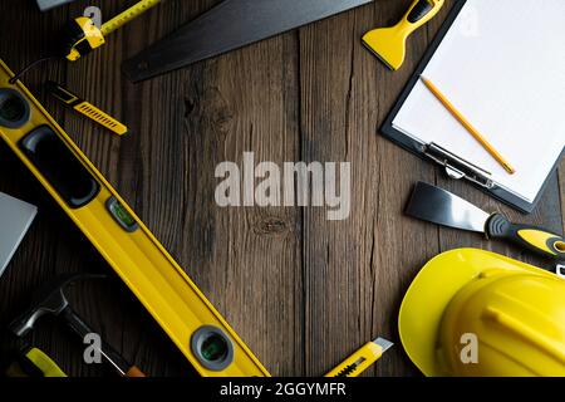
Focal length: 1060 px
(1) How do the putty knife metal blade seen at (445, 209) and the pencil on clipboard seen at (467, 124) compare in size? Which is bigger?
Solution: The pencil on clipboard.
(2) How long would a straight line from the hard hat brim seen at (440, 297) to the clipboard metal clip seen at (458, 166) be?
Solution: 18 cm.
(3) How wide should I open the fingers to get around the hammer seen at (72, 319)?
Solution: 13 cm.
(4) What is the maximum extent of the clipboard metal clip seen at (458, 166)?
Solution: 11 cm.
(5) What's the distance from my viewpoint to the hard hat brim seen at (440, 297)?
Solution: 140 cm.
